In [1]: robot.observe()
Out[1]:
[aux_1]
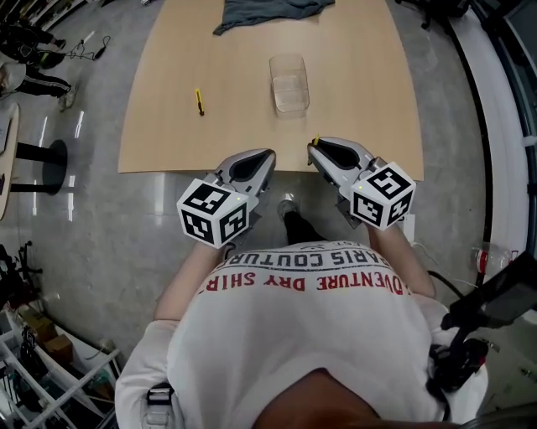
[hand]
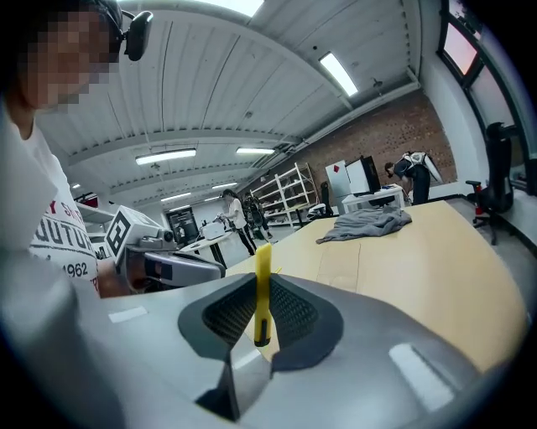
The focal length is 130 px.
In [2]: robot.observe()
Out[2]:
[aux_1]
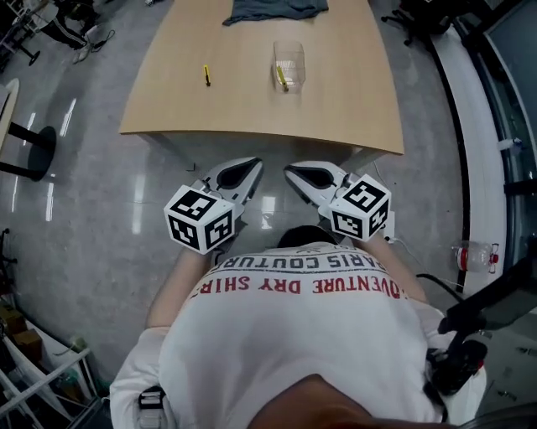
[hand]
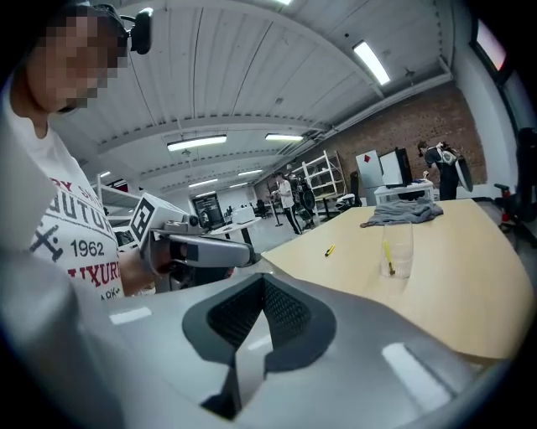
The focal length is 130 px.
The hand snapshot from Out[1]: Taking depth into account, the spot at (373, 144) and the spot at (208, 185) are 588 cm apart.
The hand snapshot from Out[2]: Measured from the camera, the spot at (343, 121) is 285 cm away.
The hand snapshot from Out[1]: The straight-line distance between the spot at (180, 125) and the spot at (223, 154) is 185 cm.
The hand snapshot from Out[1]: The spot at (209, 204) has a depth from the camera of 521 cm.
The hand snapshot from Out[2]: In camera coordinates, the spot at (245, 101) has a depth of 193 cm.
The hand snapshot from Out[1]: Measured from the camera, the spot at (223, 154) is 367 cm away.
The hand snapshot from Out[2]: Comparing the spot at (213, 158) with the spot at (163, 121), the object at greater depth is the spot at (213, 158).
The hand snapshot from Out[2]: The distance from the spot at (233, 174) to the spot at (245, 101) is 339 cm.
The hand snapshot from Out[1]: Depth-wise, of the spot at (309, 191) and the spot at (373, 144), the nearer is the spot at (373, 144).
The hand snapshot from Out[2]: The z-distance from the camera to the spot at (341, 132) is 333 cm.
